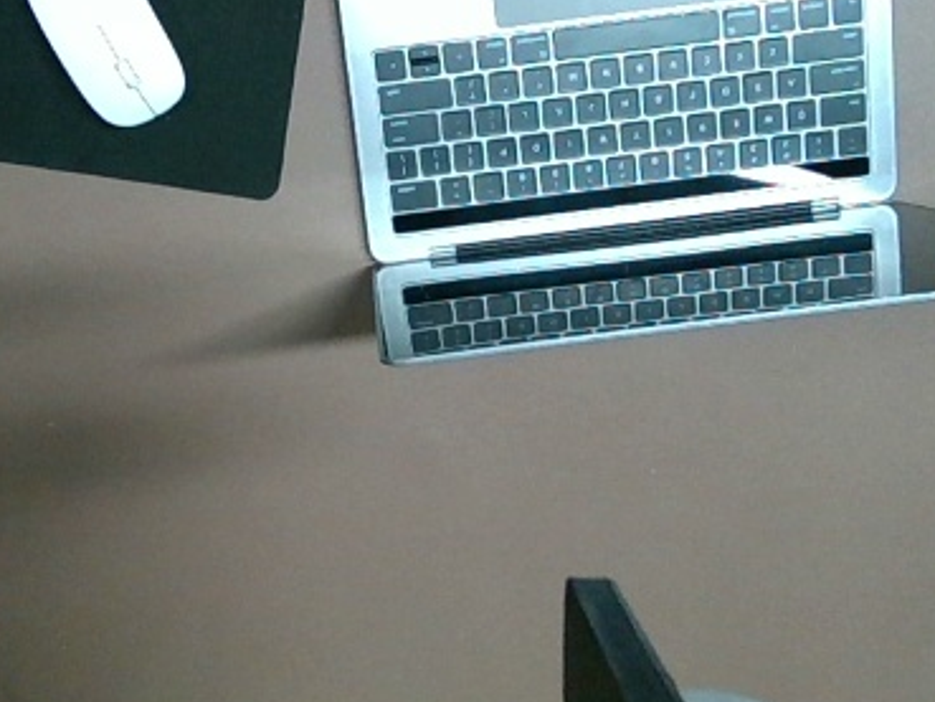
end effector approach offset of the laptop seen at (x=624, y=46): 0.390 metres
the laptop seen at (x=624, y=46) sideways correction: Right by 0.165 metres
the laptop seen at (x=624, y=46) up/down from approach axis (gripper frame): Up by 0.132 metres
